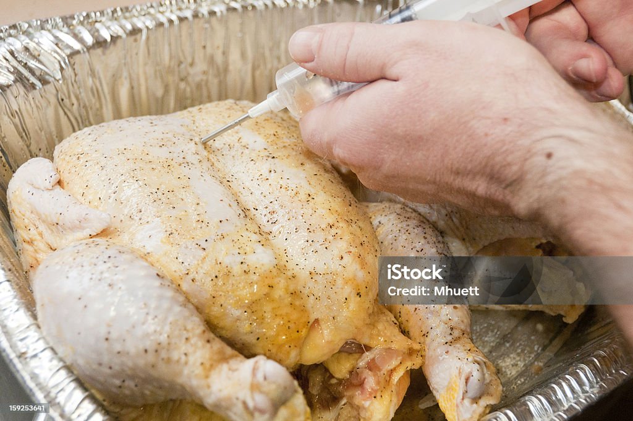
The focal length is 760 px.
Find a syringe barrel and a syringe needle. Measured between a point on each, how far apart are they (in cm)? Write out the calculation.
Syringe barrel: at (308, 88), depth ≈ 41.3 cm
Syringe needle: at (225, 128), depth ≈ 45.5 cm
Gap across the image ≈ 5.2 cm
Depth gap = 45.5 - 41.3 = 4.2 cm
Total distance = sqrt(gap across the image^2 + depth gap^2) = sqrt(5.2^2 + 4.2^2) = 6.7 cm
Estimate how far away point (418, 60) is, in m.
0.37
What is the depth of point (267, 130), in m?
0.48
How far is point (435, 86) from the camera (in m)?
0.37
